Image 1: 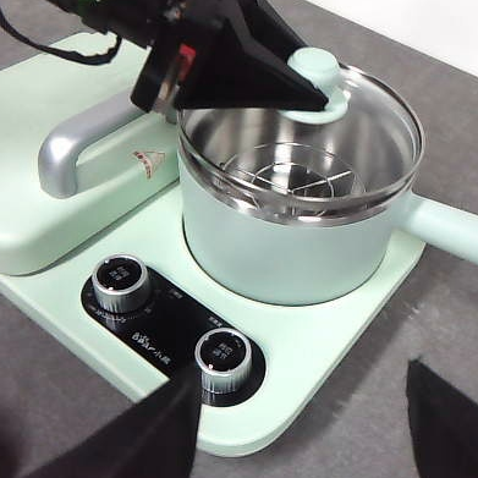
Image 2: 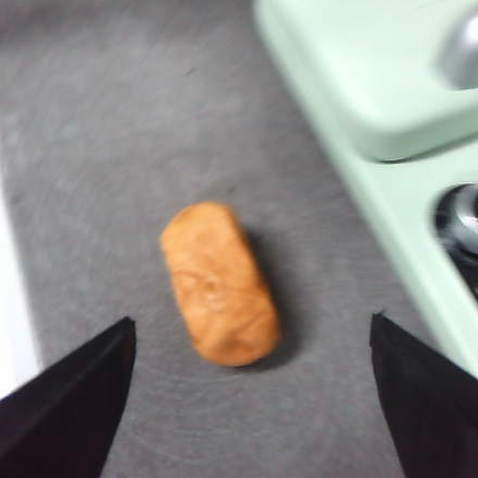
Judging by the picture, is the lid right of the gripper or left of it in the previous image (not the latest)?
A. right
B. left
A. right

